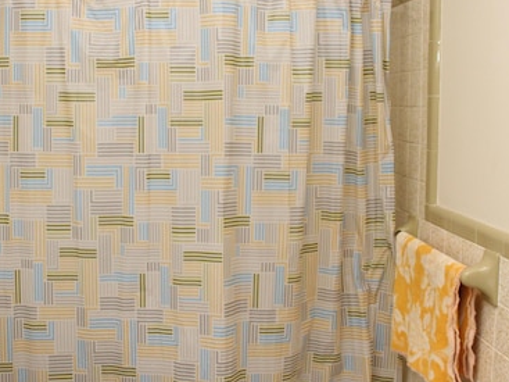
What's the distance from my viewpoint to the yellow towel? Tell me briefly.
Around 6.4 feet.

what depth is the grab bar at pixel (475, 271) at
Tell me briefly.
6.0 feet, roughly.

